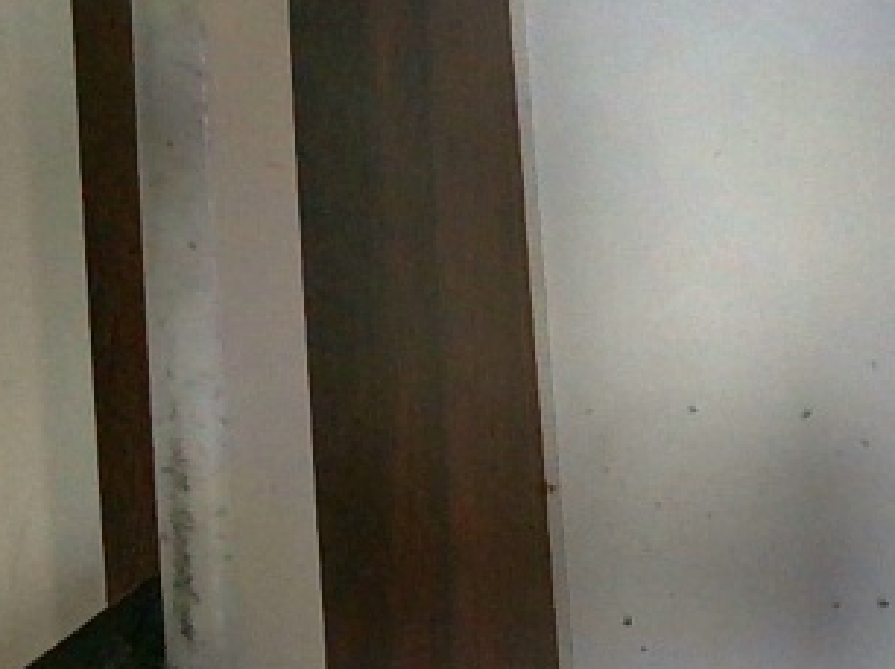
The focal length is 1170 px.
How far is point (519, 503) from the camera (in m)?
0.240
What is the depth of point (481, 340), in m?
0.226
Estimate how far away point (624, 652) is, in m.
0.257
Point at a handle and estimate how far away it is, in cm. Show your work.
Pixel: (223, 436)
Edges: (150, 340), (305, 337)
Size in pixels = √((305 - 150)² + (340 - 337)²) = 155 px
True size ≈ 1.3 cm
Depth = focal length · true size / size in pixels = 1170 · 1.3 / 155 = 9.8 cm
